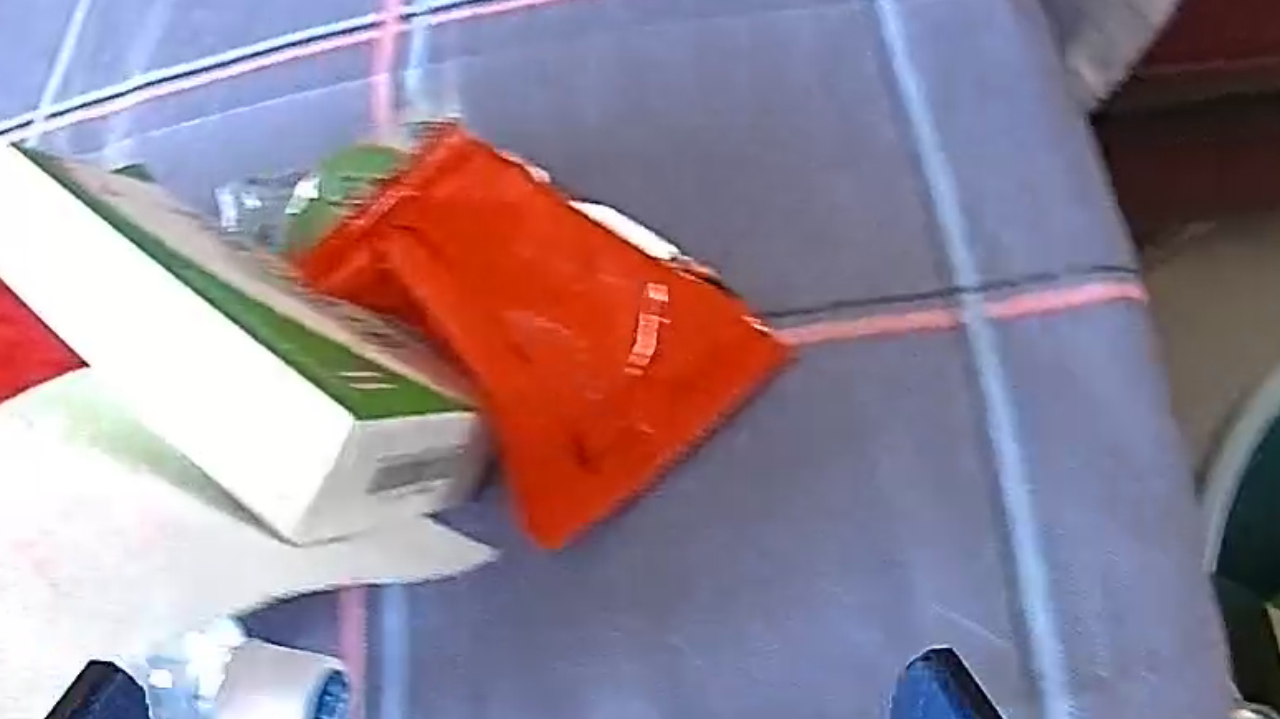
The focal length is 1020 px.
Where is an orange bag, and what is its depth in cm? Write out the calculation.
Pixel: (604, 357)
Edges: (408, 164), (674, 460)
Apparent size = √((674 − 408)² + (460 − 164)²) = 398 px
Actual size ≈ 10.2 cm
Distance from the camera = focal length × actual size ÷ apparent size = 1020 × 10.2 ÷ 398 = 26.1 cm
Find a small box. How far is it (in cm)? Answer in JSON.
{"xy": [310, 410], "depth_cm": 20.0}
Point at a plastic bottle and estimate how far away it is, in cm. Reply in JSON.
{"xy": [255, 708], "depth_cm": 20.9}
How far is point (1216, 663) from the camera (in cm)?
20.0
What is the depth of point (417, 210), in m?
0.250
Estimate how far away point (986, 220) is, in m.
0.264
